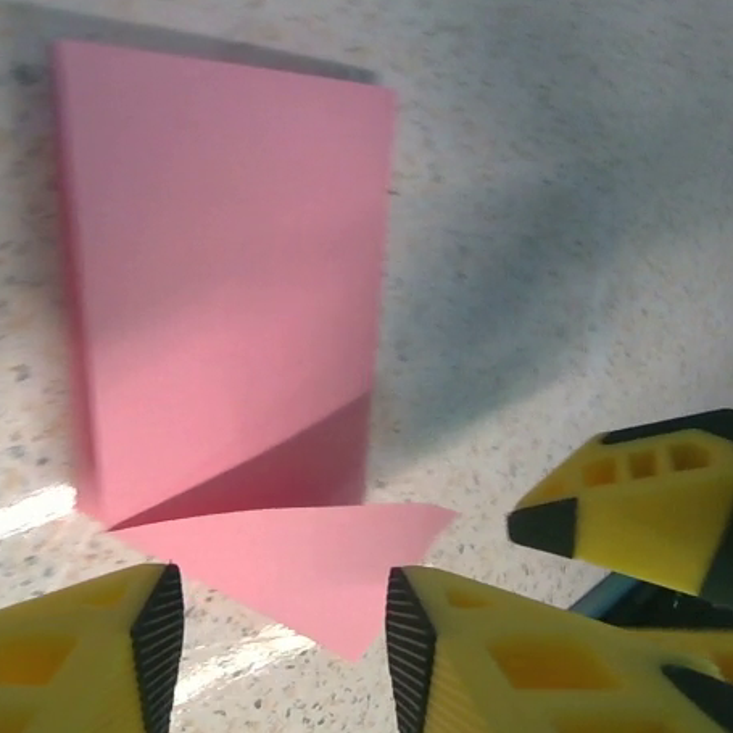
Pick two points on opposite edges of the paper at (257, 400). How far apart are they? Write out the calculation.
Actual size: about 15.3 cm
Endpoints: (238, 63), (270, 616)
Size in the image = sqrt((270 - 238)^2 + (616 - 63)^2) = 554 px
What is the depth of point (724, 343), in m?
0.391
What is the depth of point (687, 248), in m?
0.329
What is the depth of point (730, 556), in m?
0.179
